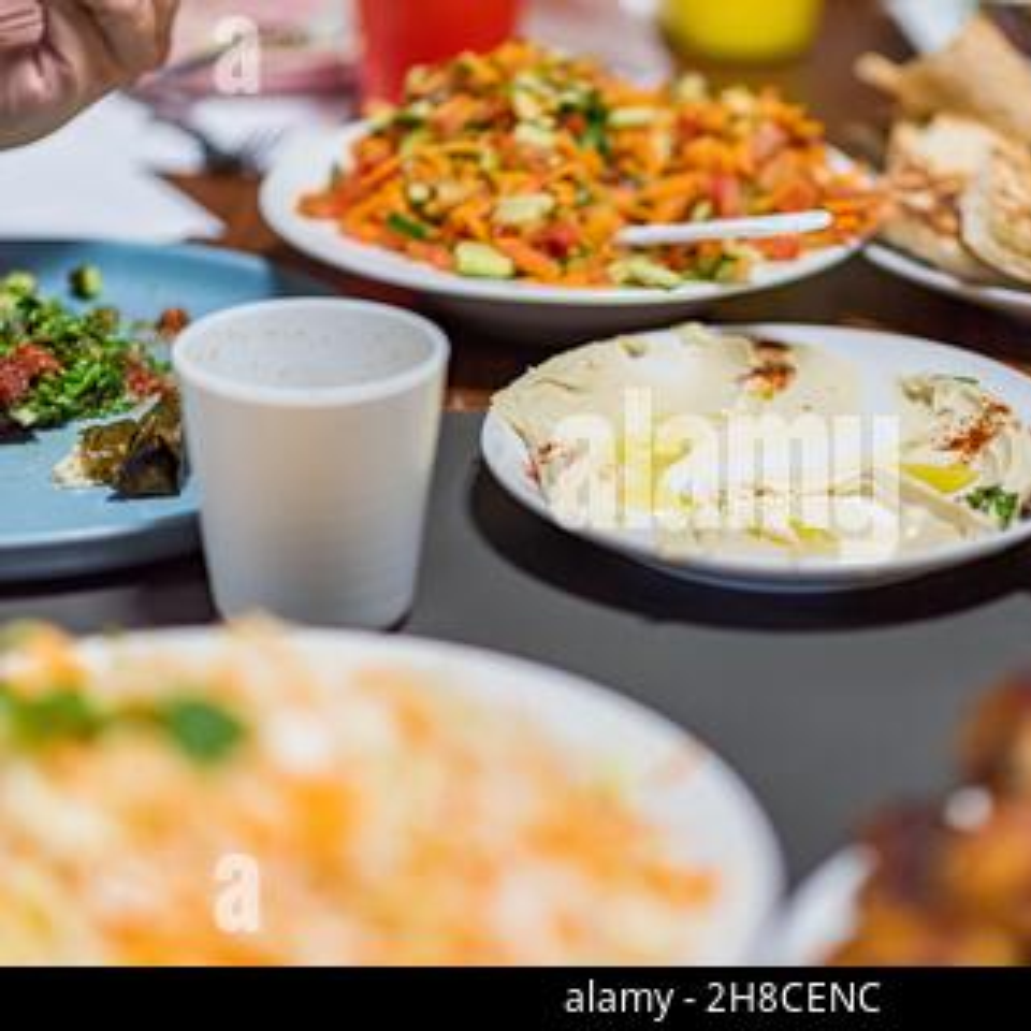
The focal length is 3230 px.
Which is further off, the spot at (932, 95) or the food platter at (874, 372)? Tell me briefly.
Probably the spot at (932, 95).
What's the range from the camera to the white plastic cup? In cm, please. Tell me briefly.
Estimated at 87.3 cm.
Find the distance between the spot at (929, 459) and the camera. In cm, please. Answer in a sentence.
Its depth is about 100.3 cm.
How far away from the viewer does the white ceramic plate at (587, 732) sit? In cm, please. Answer in a sentence.
It's about 78.9 cm away.
Relative to the spot at (968, 881), how far back does the white bowl of food at (784, 455) sit? In cm, please. Answer in a sentence.
The white bowl of food at (784, 455) is farther by 27.0 cm.
